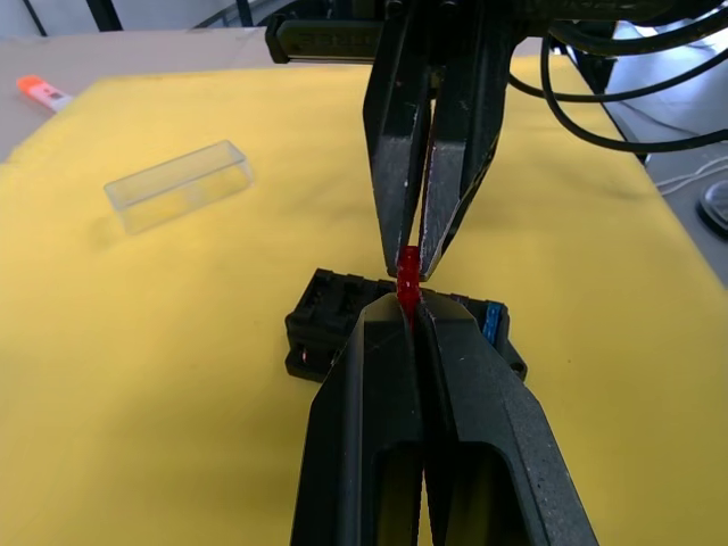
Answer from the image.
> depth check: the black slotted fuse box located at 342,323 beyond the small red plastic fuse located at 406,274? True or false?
True.
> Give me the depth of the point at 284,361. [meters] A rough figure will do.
It's roughly 0.20 meters from the lens.
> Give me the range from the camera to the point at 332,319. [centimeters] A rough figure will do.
Maybe 19 centimeters.
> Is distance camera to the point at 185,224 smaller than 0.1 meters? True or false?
False.
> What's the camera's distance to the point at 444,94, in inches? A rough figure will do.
Approximately 4 inches.
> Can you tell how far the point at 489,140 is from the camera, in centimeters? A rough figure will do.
10 centimeters from the camera.
